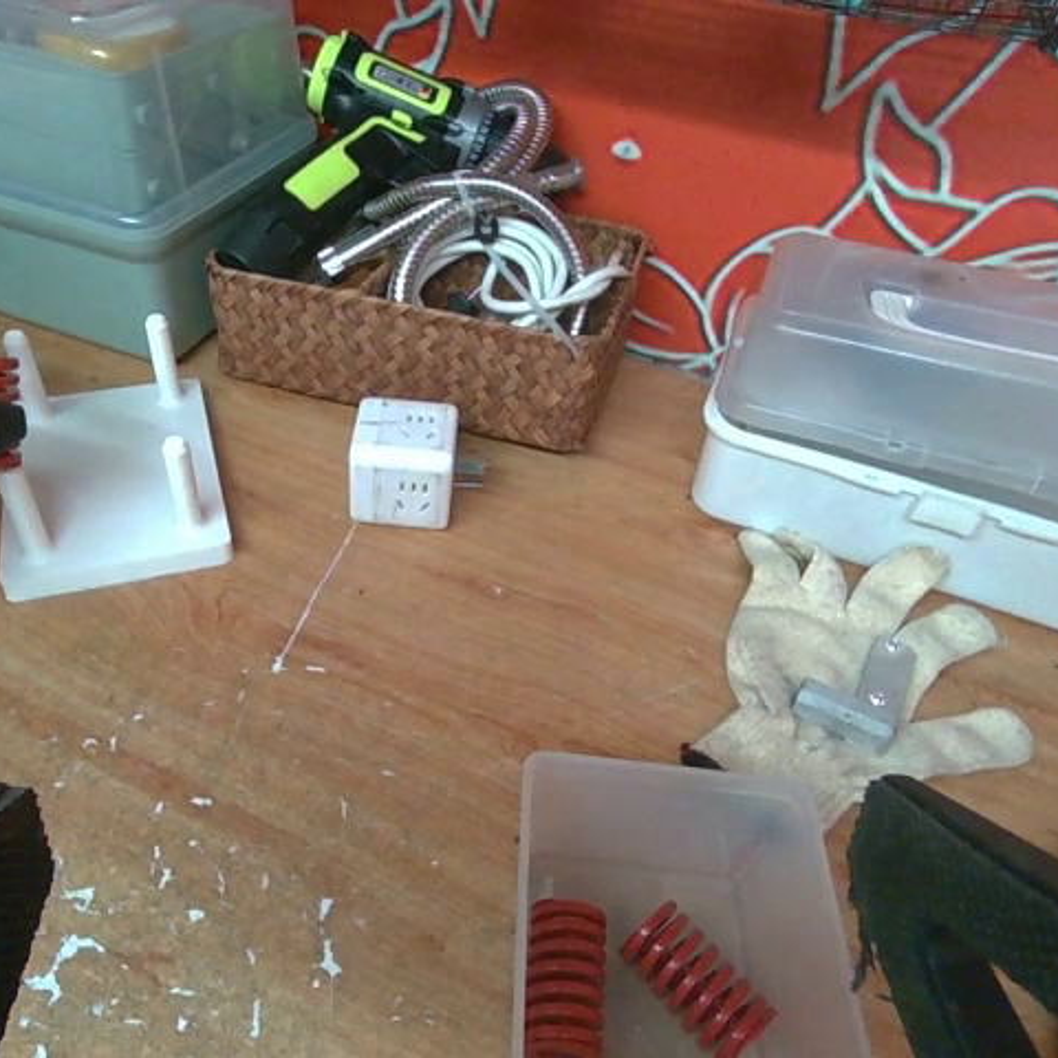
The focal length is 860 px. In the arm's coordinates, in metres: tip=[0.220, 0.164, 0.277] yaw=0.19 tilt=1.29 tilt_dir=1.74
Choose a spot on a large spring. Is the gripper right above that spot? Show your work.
Large spring: at (691, 975)
Spot straight below the gripper: below the picture
Error right in the picture ≈ 0.102 m
Error up in the picture ≈ 0.067 m
Picture right, in the arm's axes = (cos(yaw), sin(yaw)) = (cos(0.19), sin(0.19)) = (0.982, 0.189)
Picture up, in the arm's axes = (-sin(yaw), cos(yaw)) = (-0.189, 0.982)
Move = error right × picture right + error up × picture up = 0.102 × (0.982, 0.189) + 0.067 × (-0.189, 0.982) = (0.088, 0.085) m
Goal = tip + move = (0.220, 0.164) + (0.088, 0.085) = (0.308, 0.249) m
Length of the move = √(0.088² + 0.085²) = 0.122 m
Lined up (within 0.02 m)? 0.122 ≥ 0.02, so no
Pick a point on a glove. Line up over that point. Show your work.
Glove: at (803, 629)
Spot straight below the gripper: below the picture
Error right in the picture ≈ 0.206 m
Error up in the picture ≈ 0.252 m
Picture right, in the arm's axes = (cos(yaw), sin(yaw)) = (cos(0.19), sin(0.19)) = (0.982, 0.189)
Picture up, in the arm's axes = (-sin(yaw), cos(yaw)) = (-0.189, 0.982)
Move = error right × picture right + error up × picture up = 0.206 × (0.982, 0.189) + 0.252 × (-0.189, 0.982) = (0.155, 0.286) m
Goal = tip + move = (0.220, 0.164) + (0.155, 0.286) = (0.375, 0.450) m
Length of the move = √(0.155² + 0.286²) = 0.325 m
Lined up to begin with (within 0.02 m)? 0.325 ≥ 0.02, so no
